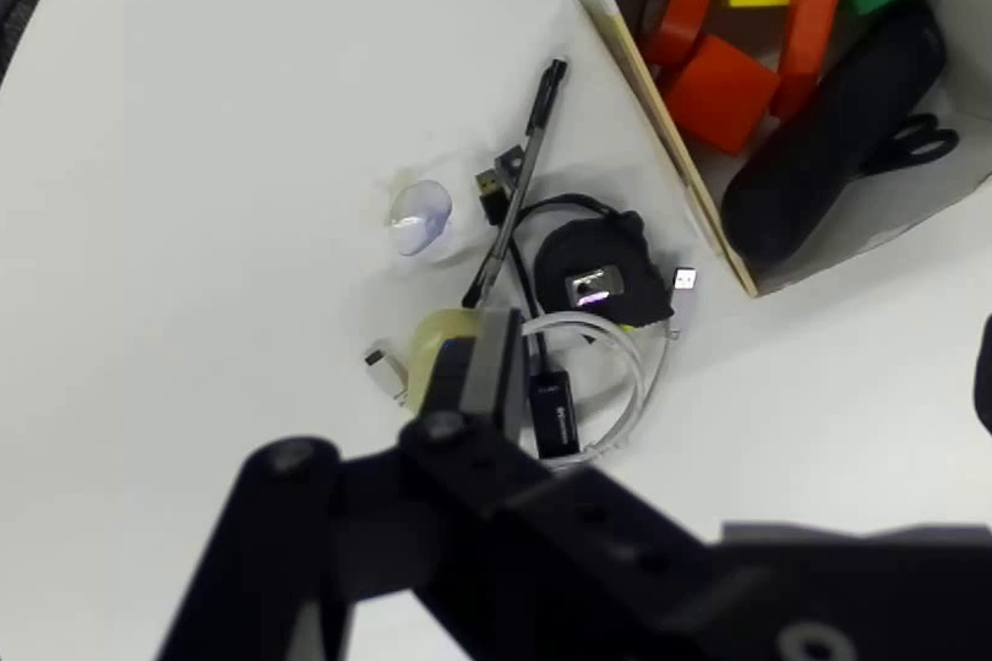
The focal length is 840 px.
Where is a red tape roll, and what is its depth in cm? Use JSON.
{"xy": [682, 0], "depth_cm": 40.9}
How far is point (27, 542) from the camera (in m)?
0.53
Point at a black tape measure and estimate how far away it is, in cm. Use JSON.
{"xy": [563, 258], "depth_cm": 47.9}
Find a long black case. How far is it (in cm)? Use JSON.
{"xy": [838, 136], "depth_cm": 42.7}
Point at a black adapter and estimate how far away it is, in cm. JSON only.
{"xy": [554, 416], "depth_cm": 52.2}
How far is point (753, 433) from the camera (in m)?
0.56
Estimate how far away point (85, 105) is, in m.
0.46
